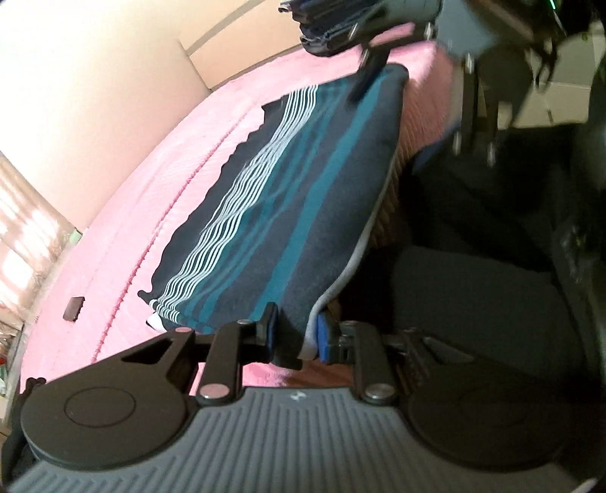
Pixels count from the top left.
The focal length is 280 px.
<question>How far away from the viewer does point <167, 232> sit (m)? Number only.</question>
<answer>0.449</answer>
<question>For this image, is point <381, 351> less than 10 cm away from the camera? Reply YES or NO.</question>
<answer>YES.</answer>
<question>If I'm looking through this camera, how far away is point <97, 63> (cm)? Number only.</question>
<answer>101.6</answer>
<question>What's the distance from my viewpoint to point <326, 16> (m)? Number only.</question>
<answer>0.613</answer>
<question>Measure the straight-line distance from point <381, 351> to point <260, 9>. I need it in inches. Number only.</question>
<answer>56.9</answer>
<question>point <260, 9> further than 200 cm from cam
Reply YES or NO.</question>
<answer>NO.</answer>
